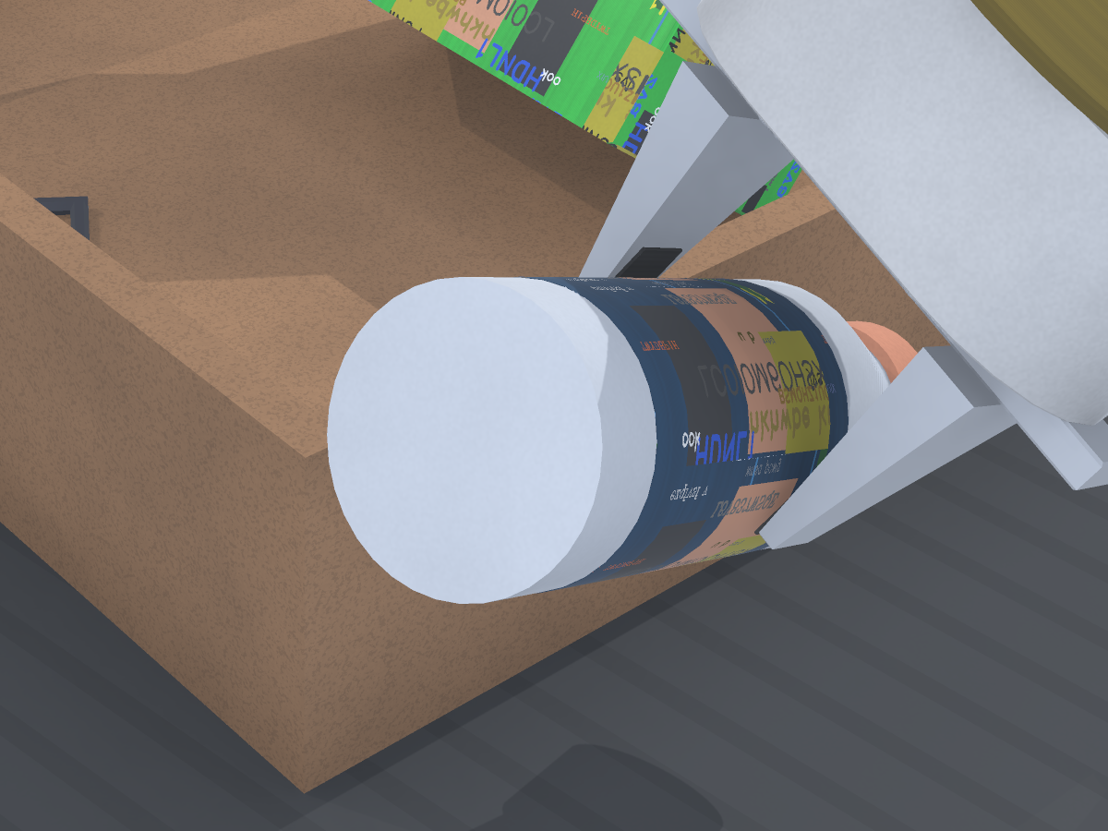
Determine whether point (66, 468) is positioned farther from the camera than the bottle seen at (588, 424). yes
i need the depth for point (251, 673)
[cm] Number only. 45.9
I need the actual distance from the bottle seen at (588, 424) to point (251, 673), not the on-screen one. [cm] Number only. 13.7
